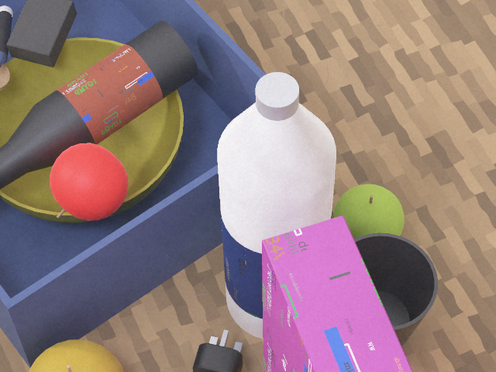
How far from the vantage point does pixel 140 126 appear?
1.221 meters

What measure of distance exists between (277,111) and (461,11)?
1.627ft

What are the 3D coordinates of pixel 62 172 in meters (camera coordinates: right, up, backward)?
(-0.154, 0.011, -1.064)

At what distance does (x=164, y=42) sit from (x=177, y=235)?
0.570 ft

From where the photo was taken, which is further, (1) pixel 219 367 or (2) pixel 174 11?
(2) pixel 174 11

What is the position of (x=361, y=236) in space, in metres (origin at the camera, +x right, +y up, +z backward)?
(0.096, -0.043, -1.081)

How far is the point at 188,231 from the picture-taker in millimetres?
1108

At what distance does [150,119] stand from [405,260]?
0.945 feet

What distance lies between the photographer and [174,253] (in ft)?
3.677

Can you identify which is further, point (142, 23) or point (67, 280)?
point (142, 23)

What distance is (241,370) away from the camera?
109.1 cm

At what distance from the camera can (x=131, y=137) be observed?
122.1 centimetres

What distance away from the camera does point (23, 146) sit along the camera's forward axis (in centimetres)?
110.6

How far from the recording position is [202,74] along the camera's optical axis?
1233mm

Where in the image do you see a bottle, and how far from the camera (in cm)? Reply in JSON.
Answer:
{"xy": [270, 186], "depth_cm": 91.2}

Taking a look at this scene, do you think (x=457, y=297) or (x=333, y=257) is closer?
(x=333, y=257)

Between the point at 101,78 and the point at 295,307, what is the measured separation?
0.382m

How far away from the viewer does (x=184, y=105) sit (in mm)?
1247
